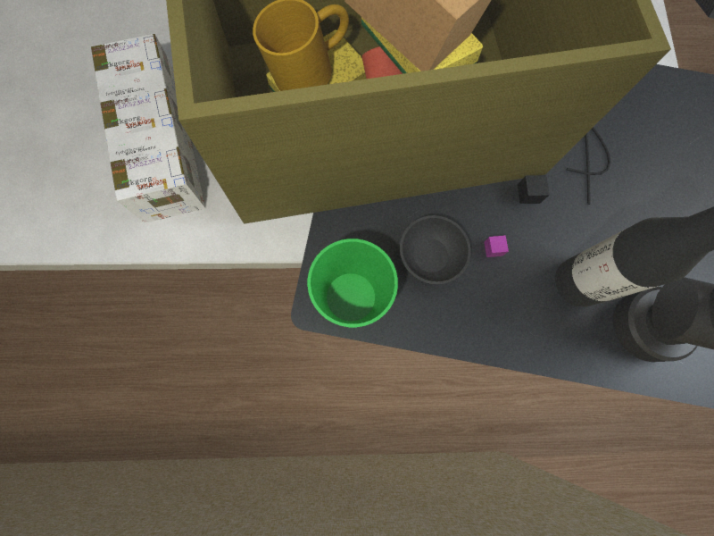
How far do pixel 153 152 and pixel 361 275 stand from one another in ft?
0.858

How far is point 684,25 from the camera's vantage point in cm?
171.9

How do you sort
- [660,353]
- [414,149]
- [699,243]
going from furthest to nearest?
[660,353], [414,149], [699,243]

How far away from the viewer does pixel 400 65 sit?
45.6 cm

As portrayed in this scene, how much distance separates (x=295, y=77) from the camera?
1.628ft

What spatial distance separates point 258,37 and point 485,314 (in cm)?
39.8

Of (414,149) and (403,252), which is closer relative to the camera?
(414,149)

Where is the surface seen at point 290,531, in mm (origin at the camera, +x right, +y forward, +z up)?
(-99, 659, -390)

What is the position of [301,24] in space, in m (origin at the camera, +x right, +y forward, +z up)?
(-0.064, 0.509, 0.279)

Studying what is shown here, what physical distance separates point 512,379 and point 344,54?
1.131 meters

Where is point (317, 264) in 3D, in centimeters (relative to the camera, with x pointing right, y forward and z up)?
(-3.9, 44.0, 0.3)

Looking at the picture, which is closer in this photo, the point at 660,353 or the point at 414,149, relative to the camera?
the point at 414,149

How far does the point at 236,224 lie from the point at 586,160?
446 mm

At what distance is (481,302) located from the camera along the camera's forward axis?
518 millimetres

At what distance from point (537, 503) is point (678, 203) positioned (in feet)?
1.798

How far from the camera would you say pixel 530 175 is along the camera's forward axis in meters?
0.554

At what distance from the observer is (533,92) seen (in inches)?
14.56

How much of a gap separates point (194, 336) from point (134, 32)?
37.78 inches

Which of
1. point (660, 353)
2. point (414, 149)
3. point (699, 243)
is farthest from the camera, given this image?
point (660, 353)

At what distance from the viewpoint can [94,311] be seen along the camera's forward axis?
1.375m

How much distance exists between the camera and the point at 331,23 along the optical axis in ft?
1.908

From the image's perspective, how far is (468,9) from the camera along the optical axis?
360mm

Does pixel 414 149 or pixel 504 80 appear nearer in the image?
pixel 504 80
